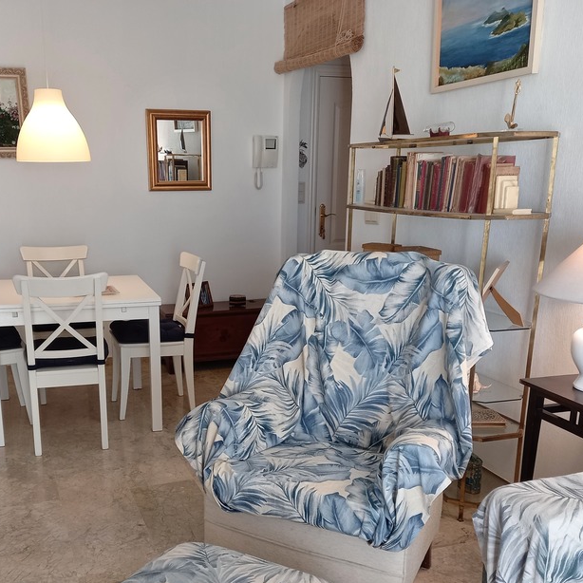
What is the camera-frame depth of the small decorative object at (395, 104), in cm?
329.7
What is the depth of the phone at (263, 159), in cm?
520.9
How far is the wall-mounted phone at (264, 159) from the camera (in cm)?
520.9
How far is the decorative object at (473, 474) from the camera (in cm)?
287.6
